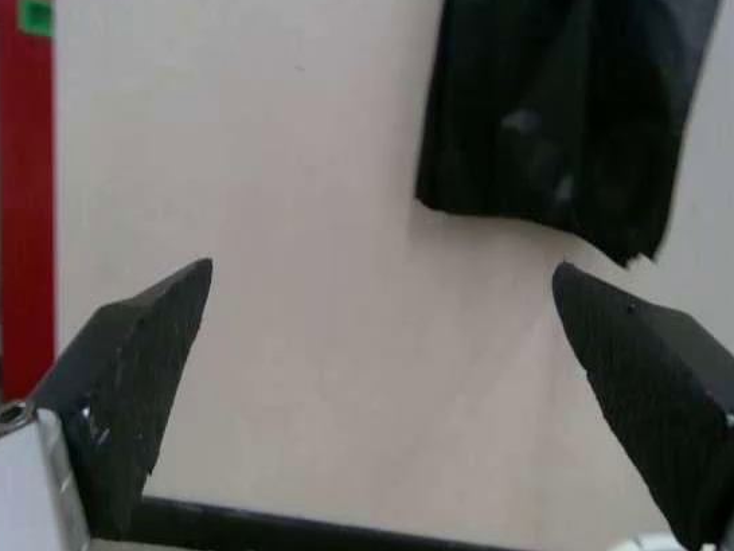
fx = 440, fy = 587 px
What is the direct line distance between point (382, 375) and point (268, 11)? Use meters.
Measured in 3D, the distance from point (382, 375) to point (268, 11) is 0.352 m.
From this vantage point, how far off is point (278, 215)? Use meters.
Relative to the camera, point (278, 215) sits at a depth of 0.514 m.
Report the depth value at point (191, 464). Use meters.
The distance between the lens and point (191, 464) is 0.558 m.
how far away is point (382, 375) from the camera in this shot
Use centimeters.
The distance from the camera to point (382, 375) is 55.9 cm.
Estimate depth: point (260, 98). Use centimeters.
The z-distance from the camera to point (260, 98) is 49.0 cm.
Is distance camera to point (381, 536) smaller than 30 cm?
no
